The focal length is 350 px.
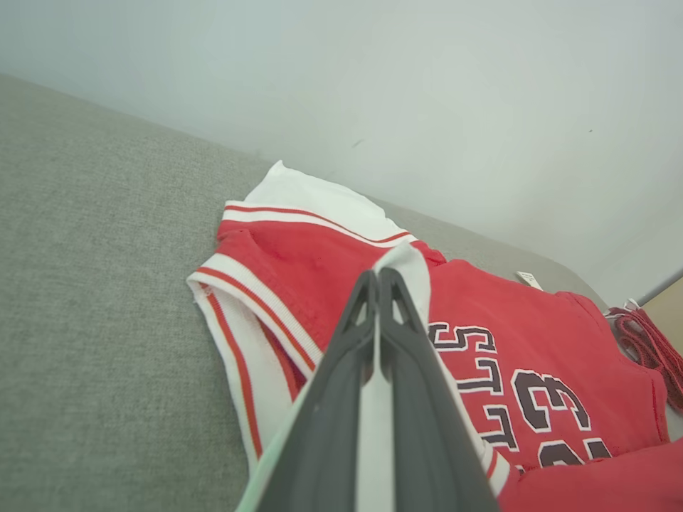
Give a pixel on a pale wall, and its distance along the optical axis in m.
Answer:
(486,107), 0.513 m

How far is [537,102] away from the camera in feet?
1.718

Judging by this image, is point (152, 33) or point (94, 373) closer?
point (94, 373)

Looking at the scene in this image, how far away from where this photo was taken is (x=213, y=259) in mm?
190

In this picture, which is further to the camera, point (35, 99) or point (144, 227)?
point (35, 99)

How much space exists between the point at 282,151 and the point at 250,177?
0.677 ft

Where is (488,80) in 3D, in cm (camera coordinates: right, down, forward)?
(21.2, -25.5, 48.7)

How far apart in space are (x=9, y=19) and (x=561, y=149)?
76.4cm

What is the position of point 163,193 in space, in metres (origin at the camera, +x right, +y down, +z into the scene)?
(-0.112, -0.039, 0.228)

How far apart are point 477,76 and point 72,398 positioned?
0.551 meters

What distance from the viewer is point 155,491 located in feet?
0.380

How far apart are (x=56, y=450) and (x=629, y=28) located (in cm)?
75.8

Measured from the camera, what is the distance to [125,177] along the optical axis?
22.3 centimetres

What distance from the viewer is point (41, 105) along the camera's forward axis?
0.246 m

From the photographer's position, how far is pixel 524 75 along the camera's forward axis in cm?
49.1

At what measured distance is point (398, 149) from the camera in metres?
0.531

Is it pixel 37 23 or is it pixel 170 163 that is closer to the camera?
pixel 170 163

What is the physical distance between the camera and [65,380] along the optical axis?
0.127 metres
